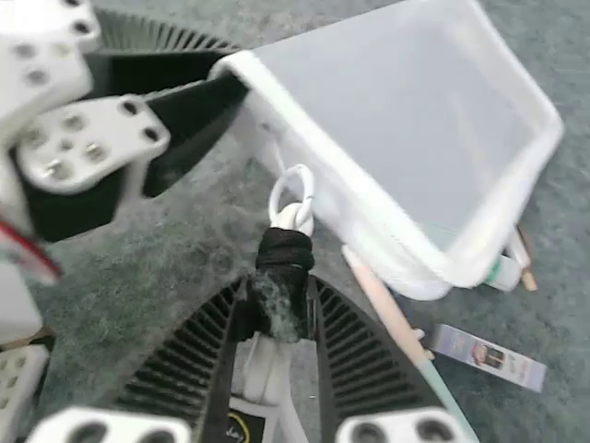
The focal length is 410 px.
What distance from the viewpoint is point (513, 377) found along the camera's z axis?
22.7 centimetres

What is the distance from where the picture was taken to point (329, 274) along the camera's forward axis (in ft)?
0.832

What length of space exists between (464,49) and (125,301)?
28.3 cm

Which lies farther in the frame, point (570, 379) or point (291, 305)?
point (570, 379)

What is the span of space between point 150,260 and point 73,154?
5.96 inches

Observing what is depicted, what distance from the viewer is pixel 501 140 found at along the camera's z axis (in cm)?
28.1

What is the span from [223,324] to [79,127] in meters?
0.066

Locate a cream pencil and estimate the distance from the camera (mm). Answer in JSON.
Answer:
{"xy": [382, 300], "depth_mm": 244}

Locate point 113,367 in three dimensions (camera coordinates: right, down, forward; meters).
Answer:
(-0.107, 0.082, 0.234)

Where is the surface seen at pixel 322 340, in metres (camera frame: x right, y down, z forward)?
(0.005, 0.030, 0.104)

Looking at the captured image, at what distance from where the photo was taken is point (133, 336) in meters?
0.240

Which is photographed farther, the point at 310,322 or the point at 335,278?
the point at 335,278

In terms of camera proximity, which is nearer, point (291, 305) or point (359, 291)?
point (291, 305)

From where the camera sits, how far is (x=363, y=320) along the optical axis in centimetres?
10.9

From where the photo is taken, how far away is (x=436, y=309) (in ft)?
0.817

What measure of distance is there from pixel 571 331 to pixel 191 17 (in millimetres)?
332

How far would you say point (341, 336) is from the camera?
10.4 cm

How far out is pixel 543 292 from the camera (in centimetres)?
25.4
